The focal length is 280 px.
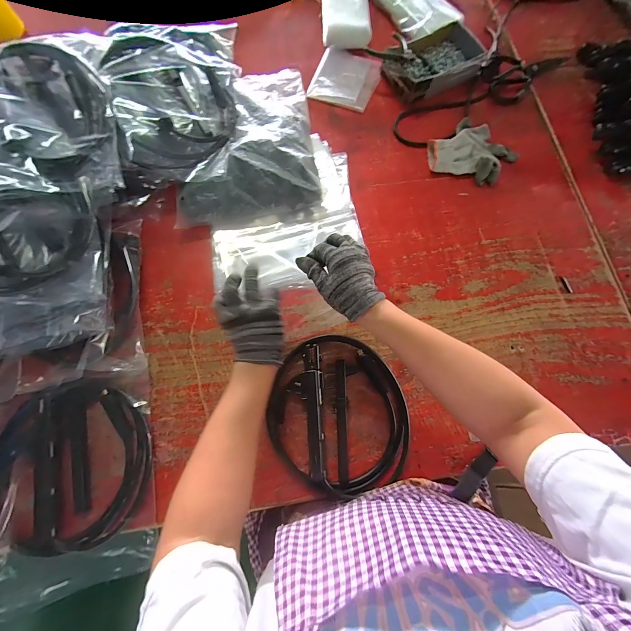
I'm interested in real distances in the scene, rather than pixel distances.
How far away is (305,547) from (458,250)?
20.63 inches

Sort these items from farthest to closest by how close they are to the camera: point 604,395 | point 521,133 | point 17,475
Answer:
point 521,133, point 604,395, point 17,475

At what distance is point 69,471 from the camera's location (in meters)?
0.427

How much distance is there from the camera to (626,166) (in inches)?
22.24

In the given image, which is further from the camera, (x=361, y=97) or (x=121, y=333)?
(x=361, y=97)

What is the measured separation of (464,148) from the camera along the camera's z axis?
598 mm

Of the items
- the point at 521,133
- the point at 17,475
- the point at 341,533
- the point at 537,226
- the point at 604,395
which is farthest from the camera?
the point at 521,133

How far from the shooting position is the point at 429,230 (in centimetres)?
55.6

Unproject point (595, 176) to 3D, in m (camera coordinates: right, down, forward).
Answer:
(0.573, -0.284, 0.584)

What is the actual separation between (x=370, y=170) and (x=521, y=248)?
33.7cm

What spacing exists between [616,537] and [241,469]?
31.5cm

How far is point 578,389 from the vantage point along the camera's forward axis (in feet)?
1.578

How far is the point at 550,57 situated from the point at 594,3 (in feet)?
0.682

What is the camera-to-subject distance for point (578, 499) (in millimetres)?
221

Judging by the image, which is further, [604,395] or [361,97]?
[361,97]

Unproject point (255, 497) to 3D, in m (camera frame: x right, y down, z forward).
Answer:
(-0.090, 0.273, 0.427)

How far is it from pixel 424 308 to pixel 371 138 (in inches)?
15.73

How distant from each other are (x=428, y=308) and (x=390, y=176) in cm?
29.3

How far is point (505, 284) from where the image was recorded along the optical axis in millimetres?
527

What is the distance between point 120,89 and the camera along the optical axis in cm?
50.1

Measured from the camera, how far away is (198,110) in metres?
0.549

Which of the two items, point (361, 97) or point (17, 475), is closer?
point (17, 475)

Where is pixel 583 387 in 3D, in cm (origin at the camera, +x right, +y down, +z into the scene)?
(45.3, 12.2, 48.0)
